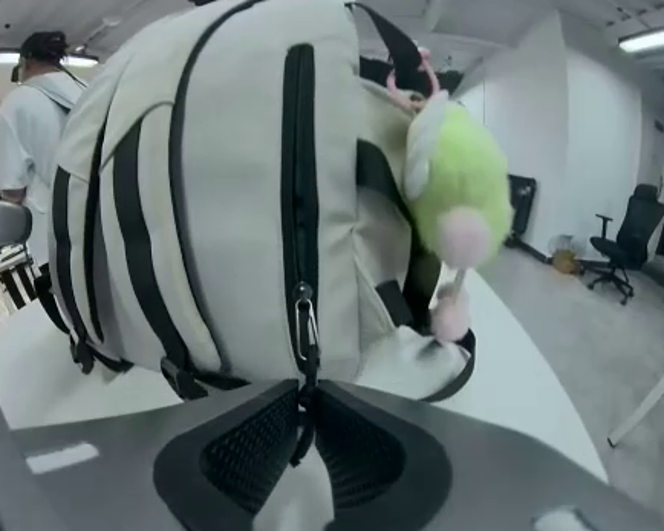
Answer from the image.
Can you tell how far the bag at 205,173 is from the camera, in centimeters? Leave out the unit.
9.4

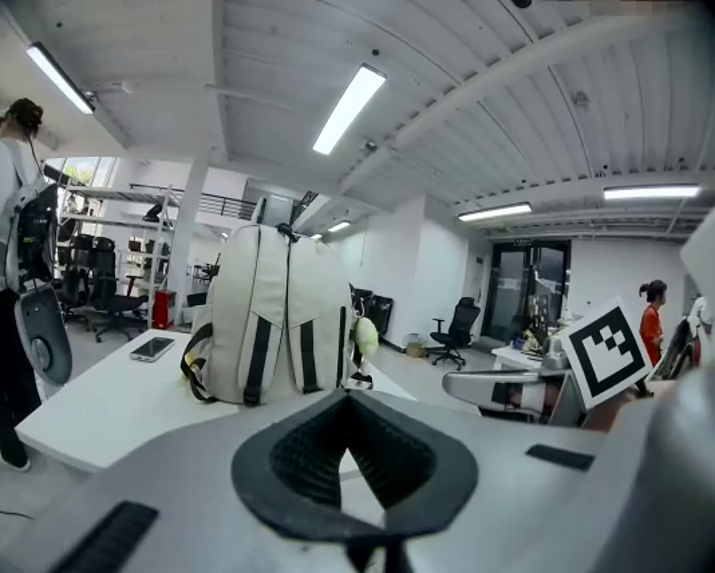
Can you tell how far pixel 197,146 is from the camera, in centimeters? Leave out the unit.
229.3

